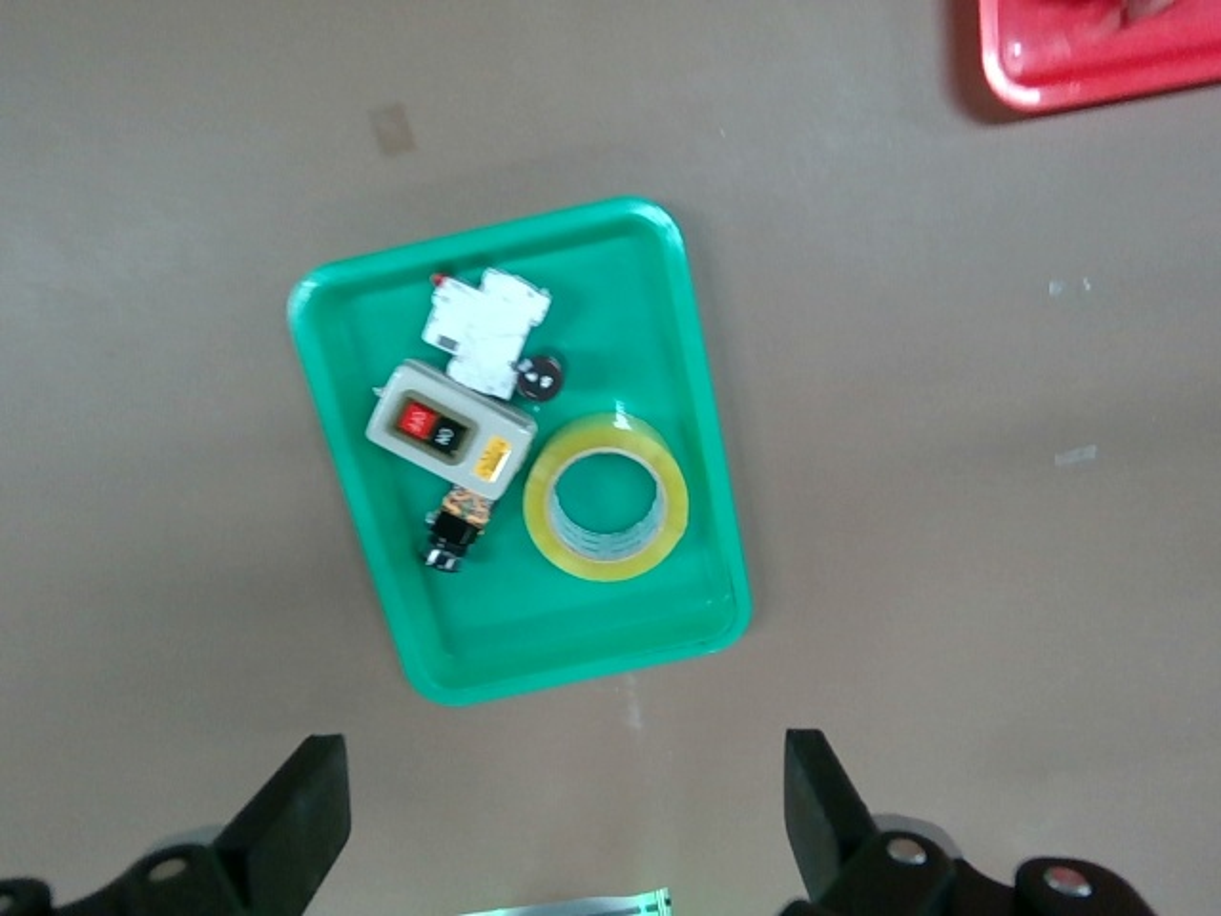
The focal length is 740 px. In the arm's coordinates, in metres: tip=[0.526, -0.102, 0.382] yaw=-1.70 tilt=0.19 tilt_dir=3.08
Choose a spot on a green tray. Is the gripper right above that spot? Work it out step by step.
Green tray: at (506, 628)
Where the gripper would land: (593, 412)
Error right in the picture ≈ -0.074 m
Error up in the picture ≈ -0.175 m
Picture right, in the arm's axes = (cos(yaw), sin(yaw)) = (cos(-1.70), sin(-1.70)) = (-0.129, -0.992)
Picture up, in the arm's axes = (-sin(yaw), cos(yaw)) = (0.992, -0.129)
Move = error right × picture right + error up × picture up = -0.074 × (-0.129, -0.992) + (-0.175) × (0.992, -0.129) = (-0.164, 0.096) m
New position = tip + move = (0.526, -0.102) + (-0.164, 0.096) = (0.362, -0.006) m
Length of the move = √((-0.164)² + 0.096²) = 0.190 m
Lined up (within 0.02 m)? 0.190 ≥ 0.02, so no
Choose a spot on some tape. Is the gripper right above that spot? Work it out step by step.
Tape: at (586, 554)
Where the gripper would land: (593, 412)
Error right in the picture ≈ -0.008 m
Error up in the picture ≈ -0.097 m
Picture right, in the arm's axes = (cos(yaw), sin(yaw)) = (cos(-1.70), sin(-1.70)) = (-0.129, -0.992)
Picture up, in the arm's axes = (-sin(yaw), cos(yaw)) = (0.992, -0.129)
Move = error right × picture right + error up × picture up = -0.008 × (-0.129, -0.992) + (-0.097) × (0.992, -0.129) = (-0.095, 0.020) m
New position = tip + move = (0.526, -0.102) + (-0.095, 0.020) = (0.431, -0.082) m
Length of the move = √((-0.095)² + 0.020²) = 0.097 m
Lined up (within 0.02 m)? 0.097 ≥ 0.02, so no
